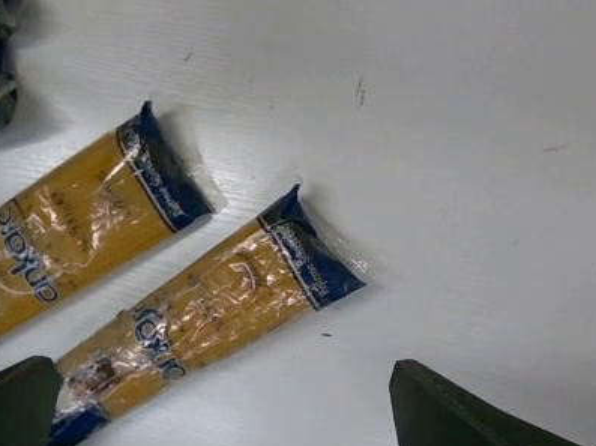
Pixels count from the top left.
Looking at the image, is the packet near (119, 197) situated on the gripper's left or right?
left
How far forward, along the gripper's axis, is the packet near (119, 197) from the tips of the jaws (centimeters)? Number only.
21.6
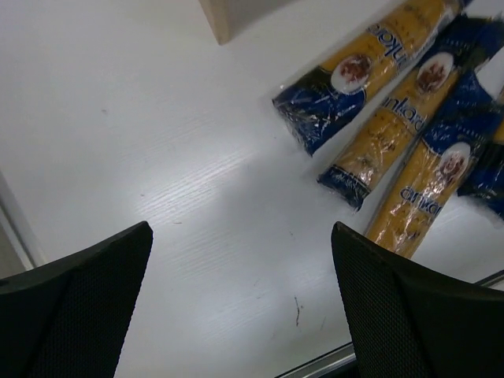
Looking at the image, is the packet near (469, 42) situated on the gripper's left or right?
right
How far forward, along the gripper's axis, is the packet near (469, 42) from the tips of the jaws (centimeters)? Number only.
27.8
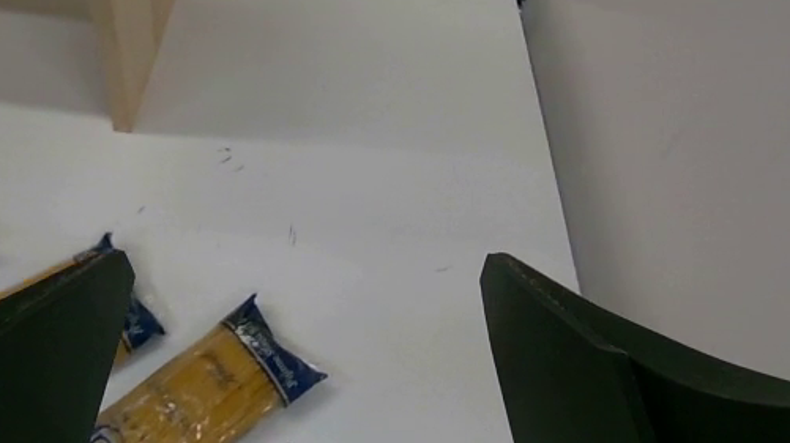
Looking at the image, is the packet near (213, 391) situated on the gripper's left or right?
left
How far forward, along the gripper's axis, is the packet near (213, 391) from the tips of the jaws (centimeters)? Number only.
6.5
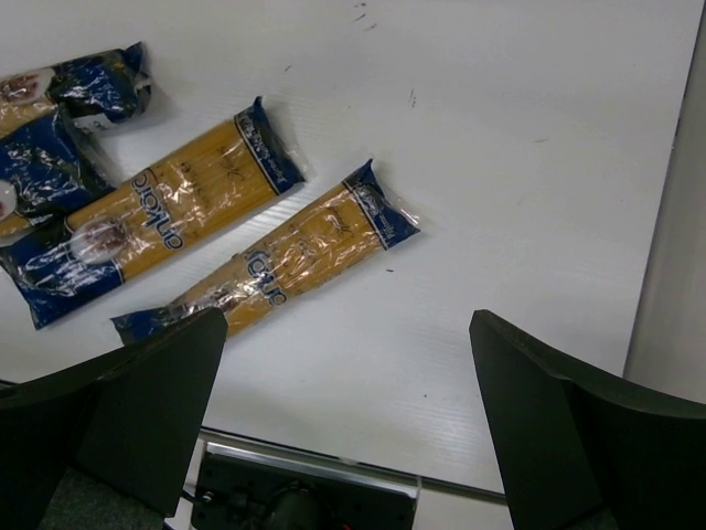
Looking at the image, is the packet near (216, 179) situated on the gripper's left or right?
left
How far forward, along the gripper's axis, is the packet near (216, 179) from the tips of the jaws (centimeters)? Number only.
21.7
